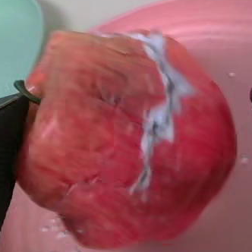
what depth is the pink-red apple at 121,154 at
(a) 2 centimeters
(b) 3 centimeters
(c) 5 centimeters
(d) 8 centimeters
(d)
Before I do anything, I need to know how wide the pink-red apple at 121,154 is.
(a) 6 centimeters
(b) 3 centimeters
(a)
